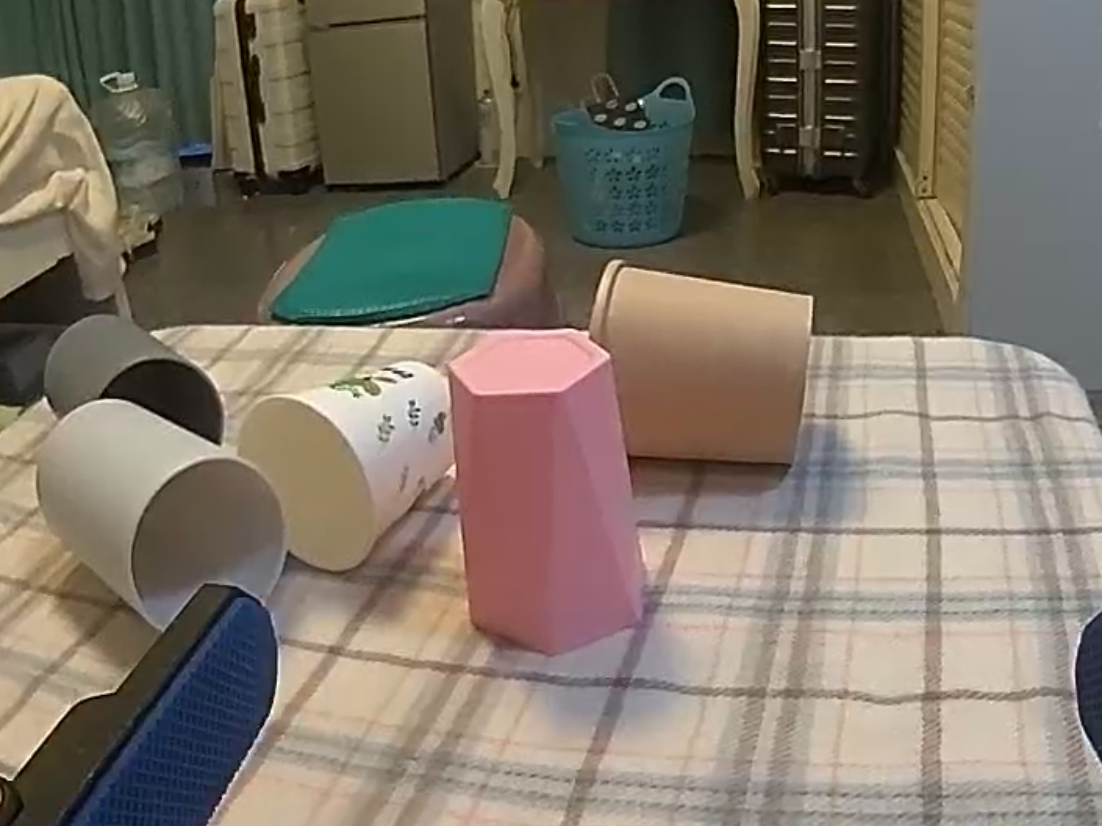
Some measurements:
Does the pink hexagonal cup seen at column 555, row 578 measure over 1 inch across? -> yes
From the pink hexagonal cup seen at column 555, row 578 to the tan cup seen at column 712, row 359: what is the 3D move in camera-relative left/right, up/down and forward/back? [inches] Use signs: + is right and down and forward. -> 2.1, -2.7, 3.1
